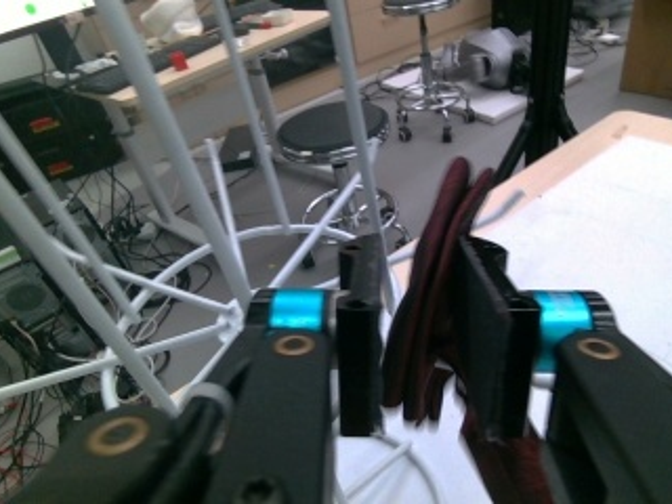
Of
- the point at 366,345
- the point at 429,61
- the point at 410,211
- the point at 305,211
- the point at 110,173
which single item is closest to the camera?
the point at 366,345

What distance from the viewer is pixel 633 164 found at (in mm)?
529

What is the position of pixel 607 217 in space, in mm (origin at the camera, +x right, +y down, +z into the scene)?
(292, -37, 465)

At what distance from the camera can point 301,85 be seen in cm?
266.6

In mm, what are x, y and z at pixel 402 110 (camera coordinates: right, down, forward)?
(331, -704, 2235)

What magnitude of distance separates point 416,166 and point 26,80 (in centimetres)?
185.4

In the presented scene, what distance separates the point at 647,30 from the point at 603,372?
2521mm

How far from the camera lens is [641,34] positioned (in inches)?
76.73

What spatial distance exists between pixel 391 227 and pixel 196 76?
2.471 feet

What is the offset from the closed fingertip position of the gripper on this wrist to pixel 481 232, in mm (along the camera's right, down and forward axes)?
(142, -28, 379)

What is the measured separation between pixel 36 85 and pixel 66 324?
4.781ft

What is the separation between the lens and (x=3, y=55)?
2.356 meters

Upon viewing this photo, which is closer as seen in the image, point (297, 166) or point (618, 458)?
point (618, 458)

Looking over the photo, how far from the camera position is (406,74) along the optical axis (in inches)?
107.61

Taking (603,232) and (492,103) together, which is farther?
(492,103)

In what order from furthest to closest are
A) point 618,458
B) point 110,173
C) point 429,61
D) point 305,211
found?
point 110,173 → point 429,61 → point 305,211 → point 618,458

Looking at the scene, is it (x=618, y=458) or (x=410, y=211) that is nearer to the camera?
(x=618, y=458)

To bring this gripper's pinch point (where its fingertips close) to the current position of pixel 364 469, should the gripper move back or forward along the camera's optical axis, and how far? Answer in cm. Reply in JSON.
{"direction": "forward", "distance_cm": 20.3}

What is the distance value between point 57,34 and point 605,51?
2741 millimetres

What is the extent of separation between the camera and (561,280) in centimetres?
41.0

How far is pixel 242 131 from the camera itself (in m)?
2.409

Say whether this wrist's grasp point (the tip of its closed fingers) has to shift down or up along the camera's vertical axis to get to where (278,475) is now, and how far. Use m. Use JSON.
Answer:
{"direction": "down", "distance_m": 0.018}

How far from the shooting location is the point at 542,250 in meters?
0.446

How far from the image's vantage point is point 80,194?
2.284 m

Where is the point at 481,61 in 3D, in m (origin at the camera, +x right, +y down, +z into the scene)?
(0.726, -0.945, 2.197)

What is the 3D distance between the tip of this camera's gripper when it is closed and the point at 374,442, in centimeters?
25.2

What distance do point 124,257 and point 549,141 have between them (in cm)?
156.6
